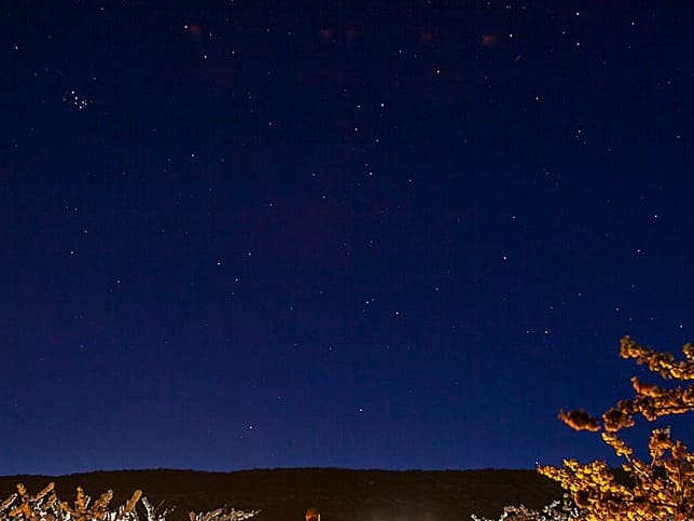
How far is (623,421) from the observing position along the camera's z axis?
30.4 feet

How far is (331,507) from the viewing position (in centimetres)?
7441

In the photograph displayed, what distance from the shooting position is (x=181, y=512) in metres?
70.7

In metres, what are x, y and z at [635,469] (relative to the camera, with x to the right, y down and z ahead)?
(4.11, 2.99, 14.22)

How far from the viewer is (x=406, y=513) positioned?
7320cm

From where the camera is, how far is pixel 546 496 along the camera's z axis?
247 ft

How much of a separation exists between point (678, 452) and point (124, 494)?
71.3m

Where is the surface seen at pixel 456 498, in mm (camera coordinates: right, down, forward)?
(8467, 18619, 76840)

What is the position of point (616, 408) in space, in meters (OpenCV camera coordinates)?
(2.55, 1.40, 9.41)

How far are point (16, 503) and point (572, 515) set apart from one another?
207ft

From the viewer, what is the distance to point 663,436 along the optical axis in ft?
43.5

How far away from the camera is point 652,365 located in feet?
31.0

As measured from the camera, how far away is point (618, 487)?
1335 centimetres

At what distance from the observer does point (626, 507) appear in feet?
40.9

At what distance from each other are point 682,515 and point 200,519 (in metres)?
31.6
